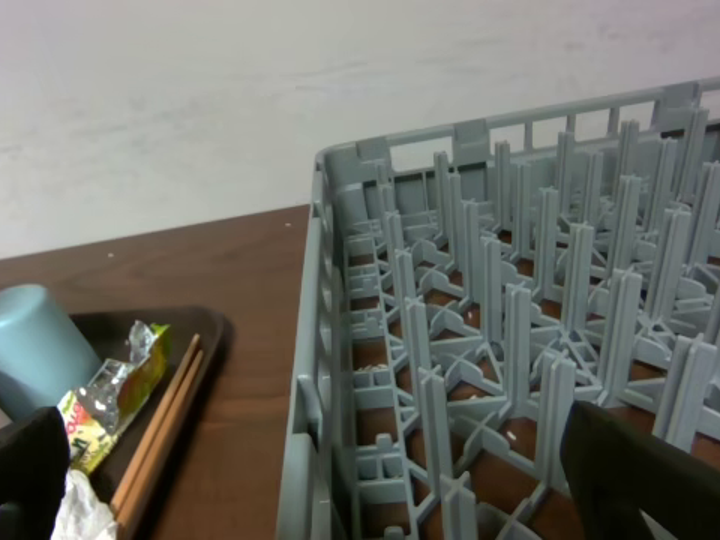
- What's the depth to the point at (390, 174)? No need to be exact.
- 491 mm
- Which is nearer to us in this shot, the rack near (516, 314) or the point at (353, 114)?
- The rack near (516, 314)
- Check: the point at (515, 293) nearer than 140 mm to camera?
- No
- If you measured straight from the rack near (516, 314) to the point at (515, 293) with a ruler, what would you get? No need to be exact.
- 13 mm
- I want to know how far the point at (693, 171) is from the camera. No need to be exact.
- 452 mm
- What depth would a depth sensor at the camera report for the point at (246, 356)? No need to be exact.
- 375 mm
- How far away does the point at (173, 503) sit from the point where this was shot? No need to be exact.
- 270 mm
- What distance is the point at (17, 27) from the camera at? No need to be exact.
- 489 mm
